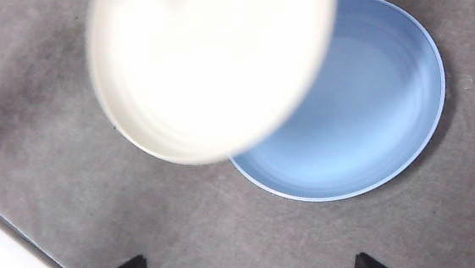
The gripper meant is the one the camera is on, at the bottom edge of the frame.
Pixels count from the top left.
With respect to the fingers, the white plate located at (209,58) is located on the left.
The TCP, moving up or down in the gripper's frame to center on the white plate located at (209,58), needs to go 5.0 cm up.
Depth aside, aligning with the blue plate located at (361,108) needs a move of 10.0 cm to the right and 0.3 cm up.
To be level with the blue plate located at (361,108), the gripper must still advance 23.7 cm.
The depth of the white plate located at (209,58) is 28.5 cm.
